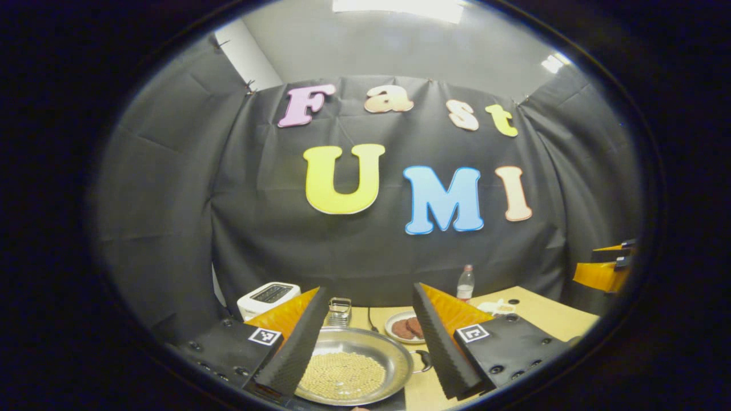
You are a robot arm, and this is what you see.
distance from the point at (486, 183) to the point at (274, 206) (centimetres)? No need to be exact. 98 centimetres
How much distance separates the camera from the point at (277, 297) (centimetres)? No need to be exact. 44 centimetres
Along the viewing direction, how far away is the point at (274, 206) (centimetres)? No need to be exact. 72 centimetres
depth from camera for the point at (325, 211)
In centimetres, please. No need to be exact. 72 centimetres
